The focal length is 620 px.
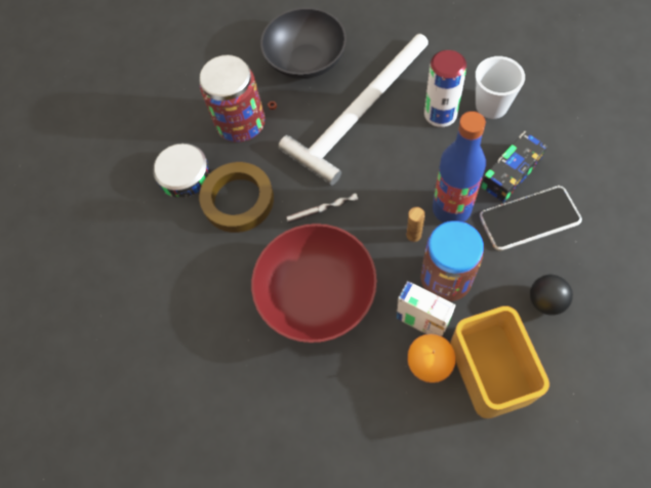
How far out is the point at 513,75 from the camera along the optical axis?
98.1cm

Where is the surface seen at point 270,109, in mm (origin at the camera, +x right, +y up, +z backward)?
(-94, 230, -1055)

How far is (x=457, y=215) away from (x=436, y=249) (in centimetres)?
14.0

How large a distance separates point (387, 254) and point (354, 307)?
101 millimetres

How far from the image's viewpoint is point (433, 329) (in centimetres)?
84.8

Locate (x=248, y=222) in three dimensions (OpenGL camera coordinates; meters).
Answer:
(-0.117, 0.032, -0.948)

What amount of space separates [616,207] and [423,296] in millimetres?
364

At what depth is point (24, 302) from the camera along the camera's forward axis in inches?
37.29

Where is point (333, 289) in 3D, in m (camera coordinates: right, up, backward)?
(0.012, -0.067, -0.915)

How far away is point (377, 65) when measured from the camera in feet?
3.543

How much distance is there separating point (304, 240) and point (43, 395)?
16.72 inches

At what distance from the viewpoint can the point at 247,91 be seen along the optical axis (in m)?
0.940

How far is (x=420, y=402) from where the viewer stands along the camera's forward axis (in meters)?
0.846

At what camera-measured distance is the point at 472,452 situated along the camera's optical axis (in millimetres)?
816

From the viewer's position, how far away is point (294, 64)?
108.9 centimetres

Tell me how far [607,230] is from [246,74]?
0.592m

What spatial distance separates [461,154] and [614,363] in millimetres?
359

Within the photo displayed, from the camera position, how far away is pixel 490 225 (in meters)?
0.933
